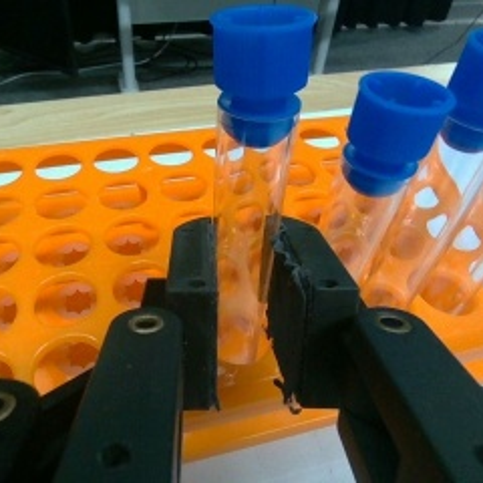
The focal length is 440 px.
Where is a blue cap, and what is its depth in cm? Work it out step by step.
Location: (403, 103)
Edges: (379, 196), (411, 75)
Span in the image = sqrt((411 - 379)^2 + (196 - 75)^2) = 125 px
True span: about 2.3 cm
Distance = focal length * true span / span in the image = 440 * 2.3 / 125 = 8.1 cm
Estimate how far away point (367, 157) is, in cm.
8.2
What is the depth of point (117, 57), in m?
1.855
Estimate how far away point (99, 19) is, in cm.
183.9
